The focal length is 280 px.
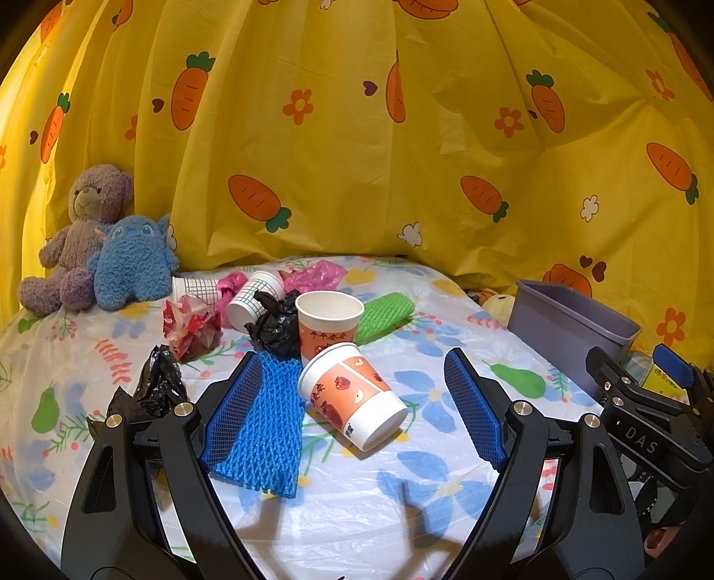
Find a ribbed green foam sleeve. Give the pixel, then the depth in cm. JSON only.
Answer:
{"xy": [387, 312], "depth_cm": 37.8}

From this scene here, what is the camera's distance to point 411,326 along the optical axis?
403 mm

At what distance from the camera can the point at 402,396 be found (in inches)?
10.54

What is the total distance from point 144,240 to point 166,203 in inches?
4.62

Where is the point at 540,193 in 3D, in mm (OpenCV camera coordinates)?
(512, -250, 587)

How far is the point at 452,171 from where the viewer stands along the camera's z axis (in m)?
0.600

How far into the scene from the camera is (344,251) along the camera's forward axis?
0.607m

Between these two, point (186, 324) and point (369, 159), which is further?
point (369, 159)

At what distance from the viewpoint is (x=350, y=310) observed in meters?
0.294

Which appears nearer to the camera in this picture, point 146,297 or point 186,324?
point 186,324

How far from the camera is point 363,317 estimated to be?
1.206ft

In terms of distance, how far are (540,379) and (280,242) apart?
56.5cm

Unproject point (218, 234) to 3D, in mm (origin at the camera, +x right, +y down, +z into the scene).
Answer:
(-275, -101, 501)

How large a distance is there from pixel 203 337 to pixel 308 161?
39.8 centimetres

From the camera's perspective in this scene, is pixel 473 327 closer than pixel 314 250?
Yes

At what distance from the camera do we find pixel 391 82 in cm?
40.2

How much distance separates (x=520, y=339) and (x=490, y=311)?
0.172 metres

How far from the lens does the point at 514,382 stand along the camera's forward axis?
0.926 feet
